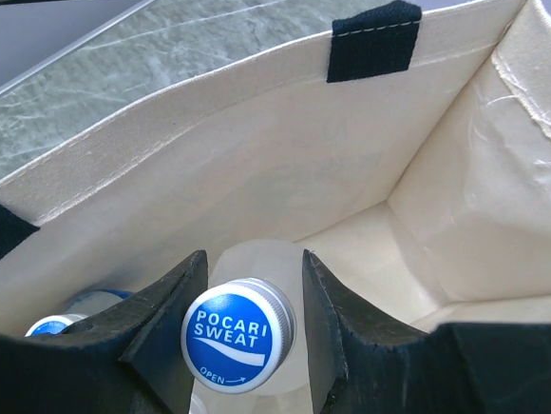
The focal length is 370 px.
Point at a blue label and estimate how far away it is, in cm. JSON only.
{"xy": [228, 334], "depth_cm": 9.9}
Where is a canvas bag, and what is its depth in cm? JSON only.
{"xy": [416, 177], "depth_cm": 30.0}
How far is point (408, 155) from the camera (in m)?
0.28
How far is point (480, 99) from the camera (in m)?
0.19
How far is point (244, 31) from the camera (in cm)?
47.2
